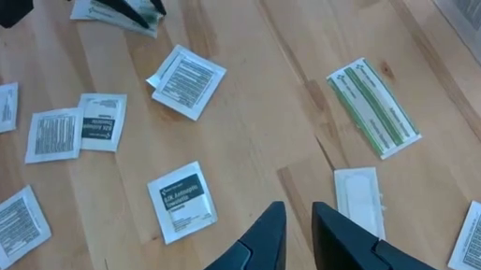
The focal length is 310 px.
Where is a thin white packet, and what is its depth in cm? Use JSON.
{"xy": [180, 192], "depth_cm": 26.4}
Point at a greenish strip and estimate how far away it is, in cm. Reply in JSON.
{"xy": [375, 106], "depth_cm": 26.3}
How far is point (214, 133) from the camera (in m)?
0.274
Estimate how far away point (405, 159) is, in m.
0.252
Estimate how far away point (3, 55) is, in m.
0.316
